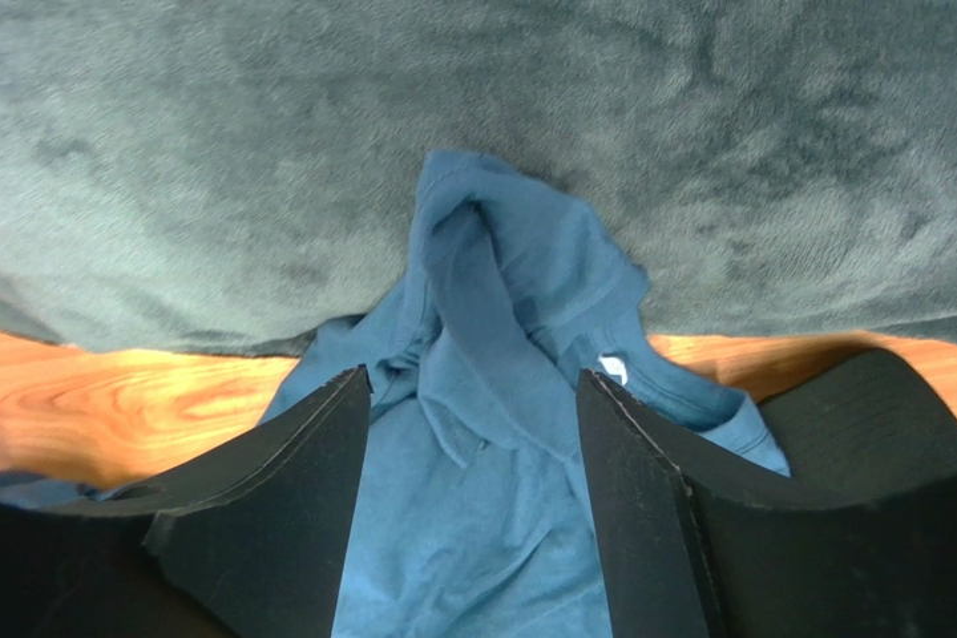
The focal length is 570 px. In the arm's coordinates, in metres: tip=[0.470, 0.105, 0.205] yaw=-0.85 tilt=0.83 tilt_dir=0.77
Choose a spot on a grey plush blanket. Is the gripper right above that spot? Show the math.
Grey plush blanket: at (170, 145)
Spot straight below the gripper: (479, 360)
Gap right in the image ≈ -0.101 m
Gap up in the image ≈ 0.071 m
Image right, in the arm's axes = (cos(yaw), sin(yaw)) = (cos(-0.85), sin(-0.85)) = (0.660, -0.751)
Image up, in the arm's axes = (-sin(yaw), cos(yaw)) = (0.751, 0.660)
Move = gap right · image right + gap up · image up = -0.101 · (0.660, -0.751) + 0.071 · (0.751, 0.660) = (-0.013, 0.123) m
Goal = tip + move = (0.470, 0.105) + (-0.013, 0.123) = (0.457, 0.228) m
Length of the move = √((-0.013)² + 0.123²) = 0.124 m
Lined up (within 0.02 m)? 0.124 ≥ 0.02, so no
